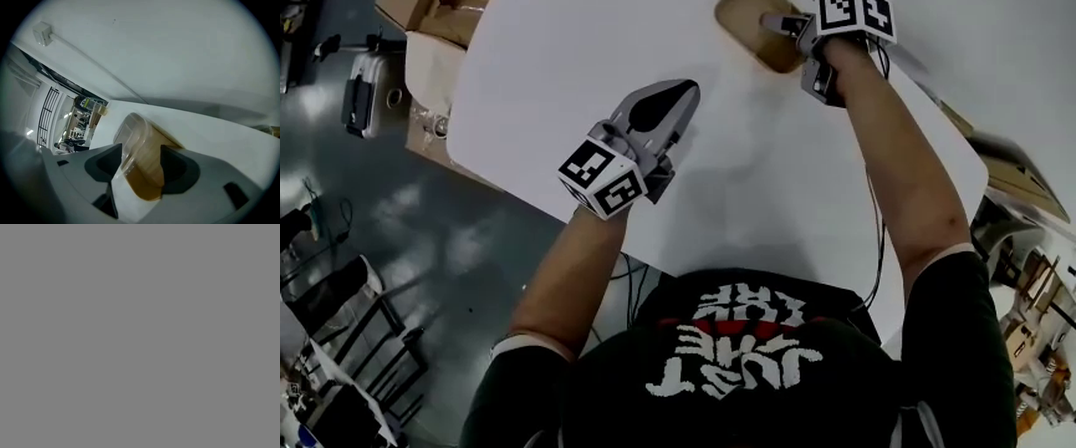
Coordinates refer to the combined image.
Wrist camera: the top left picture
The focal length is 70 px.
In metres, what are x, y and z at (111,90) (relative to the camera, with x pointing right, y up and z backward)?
(-0.182, 0.130, -0.393)

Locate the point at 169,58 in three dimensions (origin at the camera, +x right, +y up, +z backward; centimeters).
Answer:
(6.7, 11.8, -11.6)

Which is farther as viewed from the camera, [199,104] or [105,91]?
[105,91]

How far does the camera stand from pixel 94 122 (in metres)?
0.634

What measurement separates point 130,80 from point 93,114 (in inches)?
24.58

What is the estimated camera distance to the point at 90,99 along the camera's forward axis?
37.1 centimetres

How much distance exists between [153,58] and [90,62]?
237mm

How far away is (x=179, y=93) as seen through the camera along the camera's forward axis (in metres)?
0.208

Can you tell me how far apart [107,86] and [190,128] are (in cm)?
41.7

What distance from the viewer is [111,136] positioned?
31.3 cm

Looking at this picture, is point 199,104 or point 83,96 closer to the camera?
point 199,104

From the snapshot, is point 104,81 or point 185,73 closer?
point 185,73

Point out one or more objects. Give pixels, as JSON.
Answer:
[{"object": "brown container", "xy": [146, 144]}]

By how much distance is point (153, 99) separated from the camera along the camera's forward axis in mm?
323

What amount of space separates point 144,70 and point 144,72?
1.0 cm

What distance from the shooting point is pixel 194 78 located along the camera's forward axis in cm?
13.2

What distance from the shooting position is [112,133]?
0.312 metres

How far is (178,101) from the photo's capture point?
253mm
